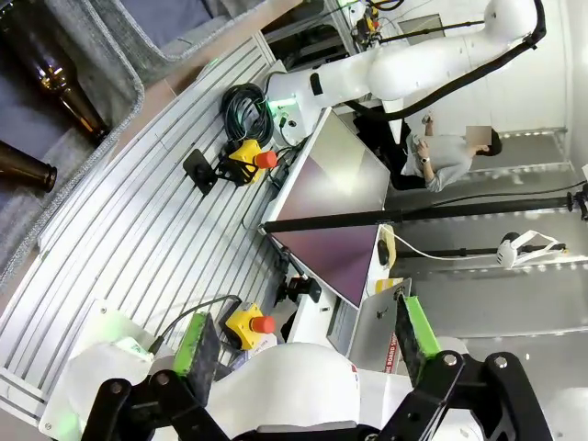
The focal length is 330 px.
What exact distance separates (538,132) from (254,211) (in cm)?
399.6

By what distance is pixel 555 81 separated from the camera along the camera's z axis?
2.612 meters

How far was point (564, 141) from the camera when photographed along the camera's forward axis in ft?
9.510

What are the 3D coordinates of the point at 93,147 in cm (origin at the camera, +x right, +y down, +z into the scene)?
(-22.0, -8.5, 31.0)

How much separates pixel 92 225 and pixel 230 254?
1.082 feet

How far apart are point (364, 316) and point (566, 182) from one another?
10.305 ft

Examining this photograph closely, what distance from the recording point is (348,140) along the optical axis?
1.132 metres

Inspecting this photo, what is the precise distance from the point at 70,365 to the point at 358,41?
1960 mm

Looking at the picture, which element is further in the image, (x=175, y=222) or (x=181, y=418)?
(x=175, y=222)

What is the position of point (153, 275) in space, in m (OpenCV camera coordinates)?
(-0.248, 0.086, 0.545)

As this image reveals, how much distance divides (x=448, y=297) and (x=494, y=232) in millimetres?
806

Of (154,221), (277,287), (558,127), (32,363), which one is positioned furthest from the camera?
(558,127)

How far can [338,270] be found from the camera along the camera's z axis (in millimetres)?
875

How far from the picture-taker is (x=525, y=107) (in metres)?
3.025

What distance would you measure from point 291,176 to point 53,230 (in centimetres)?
60.0

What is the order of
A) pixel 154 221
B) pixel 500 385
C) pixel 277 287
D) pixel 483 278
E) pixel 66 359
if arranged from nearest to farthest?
pixel 500 385 < pixel 66 359 < pixel 154 221 < pixel 277 287 < pixel 483 278

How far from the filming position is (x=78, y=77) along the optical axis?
292mm

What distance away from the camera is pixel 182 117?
2.015ft

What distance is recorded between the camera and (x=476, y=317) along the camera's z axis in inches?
92.60

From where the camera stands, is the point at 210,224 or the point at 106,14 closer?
the point at 106,14

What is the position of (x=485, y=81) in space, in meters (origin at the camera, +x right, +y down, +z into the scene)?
(2.089, -1.588, 3.004)

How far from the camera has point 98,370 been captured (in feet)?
1.220
